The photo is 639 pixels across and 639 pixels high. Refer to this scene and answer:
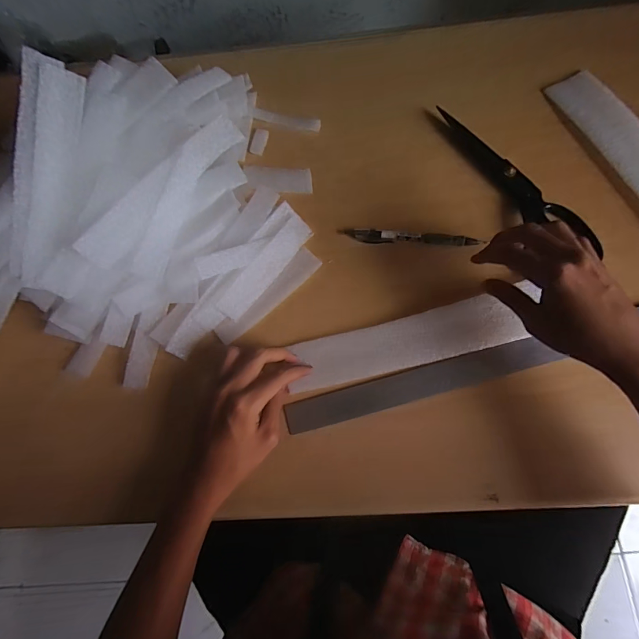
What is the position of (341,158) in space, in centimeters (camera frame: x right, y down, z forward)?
(2.7, -19.3, 45.0)

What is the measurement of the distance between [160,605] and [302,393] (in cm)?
20.0

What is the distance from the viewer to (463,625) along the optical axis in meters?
0.352

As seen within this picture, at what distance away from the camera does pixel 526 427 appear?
1.143ft

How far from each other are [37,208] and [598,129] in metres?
0.580

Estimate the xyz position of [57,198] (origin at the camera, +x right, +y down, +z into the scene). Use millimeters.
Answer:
(-238, -110, 343)

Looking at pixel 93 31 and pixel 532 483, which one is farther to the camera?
pixel 93 31

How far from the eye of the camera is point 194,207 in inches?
15.04

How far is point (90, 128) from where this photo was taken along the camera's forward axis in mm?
348

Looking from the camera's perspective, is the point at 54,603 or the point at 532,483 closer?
the point at 532,483

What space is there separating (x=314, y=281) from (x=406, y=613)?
1.112ft

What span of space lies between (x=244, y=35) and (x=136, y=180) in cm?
96.7

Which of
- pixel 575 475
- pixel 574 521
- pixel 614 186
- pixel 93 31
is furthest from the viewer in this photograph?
pixel 93 31

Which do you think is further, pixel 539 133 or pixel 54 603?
pixel 54 603

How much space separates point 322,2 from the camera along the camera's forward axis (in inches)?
39.50

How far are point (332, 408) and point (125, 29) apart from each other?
46.49 inches

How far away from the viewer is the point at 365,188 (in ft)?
1.455

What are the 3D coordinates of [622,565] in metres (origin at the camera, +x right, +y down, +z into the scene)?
(0.745, 0.605, 0.927)

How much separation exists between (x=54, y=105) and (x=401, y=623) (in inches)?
22.34

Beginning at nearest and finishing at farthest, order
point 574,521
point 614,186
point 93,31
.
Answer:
1. point 614,186
2. point 574,521
3. point 93,31

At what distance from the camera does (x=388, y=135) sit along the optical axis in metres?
0.449

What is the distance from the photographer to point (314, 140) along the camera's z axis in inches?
17.96

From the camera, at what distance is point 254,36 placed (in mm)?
1062
